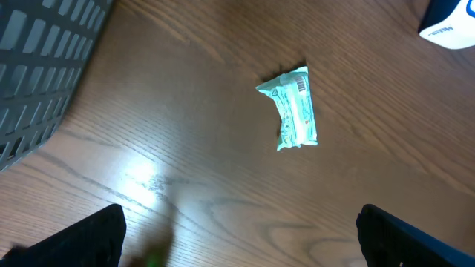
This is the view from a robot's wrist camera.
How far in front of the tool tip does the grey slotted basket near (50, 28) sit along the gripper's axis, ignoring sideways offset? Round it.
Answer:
5 inches.
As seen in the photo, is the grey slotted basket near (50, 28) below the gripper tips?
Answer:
No.
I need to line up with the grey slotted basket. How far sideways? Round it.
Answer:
Left by 6 inches.
